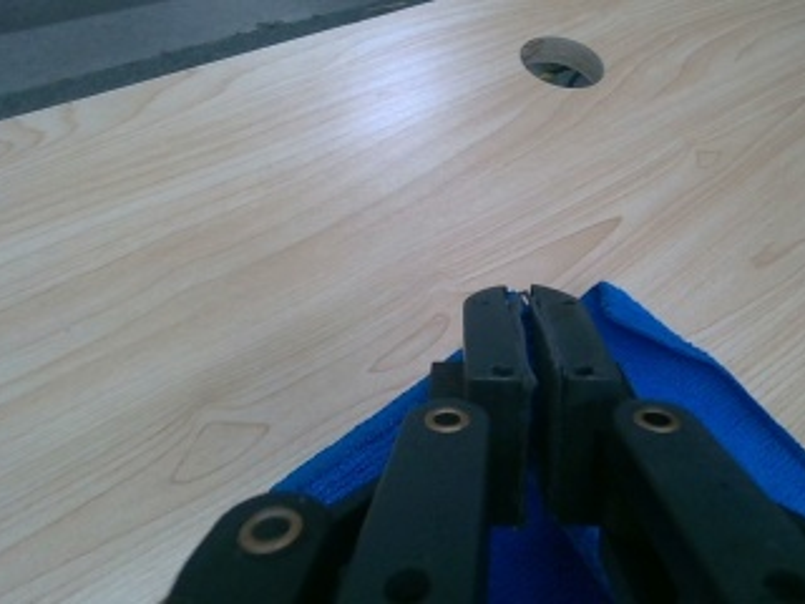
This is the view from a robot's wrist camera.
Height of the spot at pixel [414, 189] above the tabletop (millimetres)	0
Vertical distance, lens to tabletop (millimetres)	176
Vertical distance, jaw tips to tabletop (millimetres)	79
